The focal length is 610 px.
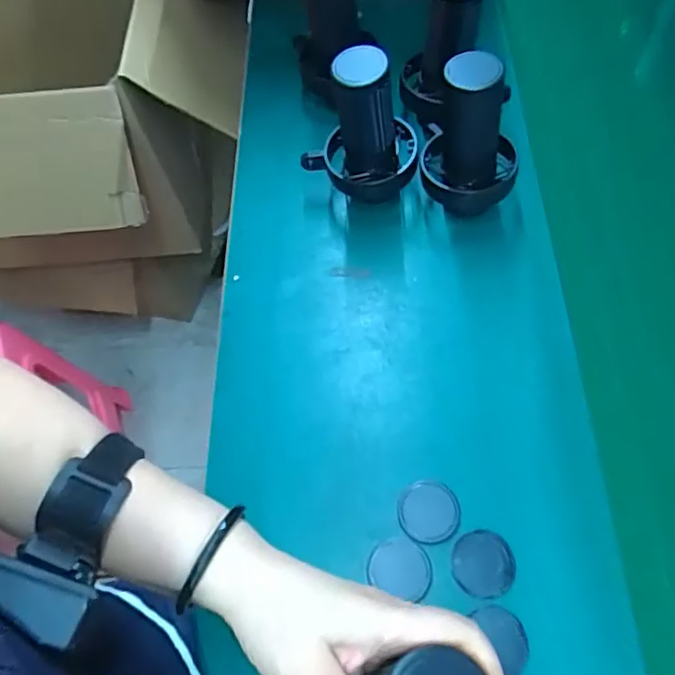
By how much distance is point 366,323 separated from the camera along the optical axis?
616 millimetres

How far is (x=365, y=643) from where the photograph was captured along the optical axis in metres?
0.286

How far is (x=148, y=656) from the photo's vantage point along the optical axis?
1.250ft

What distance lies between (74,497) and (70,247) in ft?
2.851

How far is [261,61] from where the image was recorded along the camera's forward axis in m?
0.831

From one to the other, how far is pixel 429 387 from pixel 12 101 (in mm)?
639

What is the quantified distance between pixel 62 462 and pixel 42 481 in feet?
0.040

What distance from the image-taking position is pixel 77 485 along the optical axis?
303mm

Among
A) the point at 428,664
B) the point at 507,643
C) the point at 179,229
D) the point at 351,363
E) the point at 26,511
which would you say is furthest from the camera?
the point at 179,229

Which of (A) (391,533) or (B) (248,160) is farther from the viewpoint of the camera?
(B) (248,160)

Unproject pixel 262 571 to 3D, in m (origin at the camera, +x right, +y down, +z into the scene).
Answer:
(-0.038, 0.117, 0.307)

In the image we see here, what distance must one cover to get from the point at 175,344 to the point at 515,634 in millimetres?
1170

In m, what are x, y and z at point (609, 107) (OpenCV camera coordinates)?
(0.952, -0.805, 2.119)

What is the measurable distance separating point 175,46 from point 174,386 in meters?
0.816

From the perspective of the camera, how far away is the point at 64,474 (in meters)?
0.307

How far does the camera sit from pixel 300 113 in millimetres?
760

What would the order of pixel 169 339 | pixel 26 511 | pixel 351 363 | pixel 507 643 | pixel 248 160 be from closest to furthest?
pixel 26 511, pixel 507 643, pixel 351 363, pixel 248 160, pixel 169 339

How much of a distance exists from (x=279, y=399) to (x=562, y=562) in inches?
10.96

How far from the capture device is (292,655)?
0.284 metres

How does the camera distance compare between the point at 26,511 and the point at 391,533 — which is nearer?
the point at 26,511

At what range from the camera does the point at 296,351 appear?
0.603m

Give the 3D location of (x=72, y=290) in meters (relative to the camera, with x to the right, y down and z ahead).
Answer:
(-0.526, -0.094, 1.211)

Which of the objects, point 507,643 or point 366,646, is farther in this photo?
point 507,643
